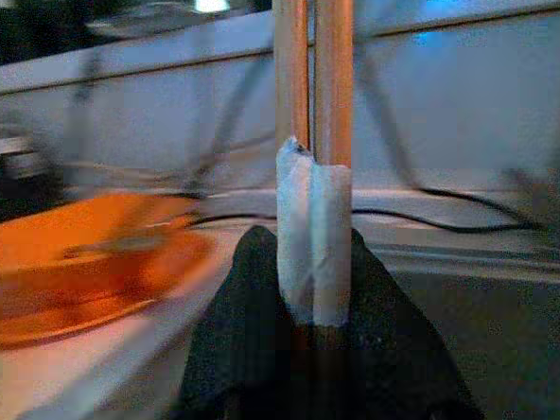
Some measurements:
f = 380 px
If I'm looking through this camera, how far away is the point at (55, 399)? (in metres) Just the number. 0.217
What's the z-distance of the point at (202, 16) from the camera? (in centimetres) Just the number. 41.6
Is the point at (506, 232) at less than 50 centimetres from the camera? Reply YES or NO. YES
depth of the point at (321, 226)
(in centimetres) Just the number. 6.6
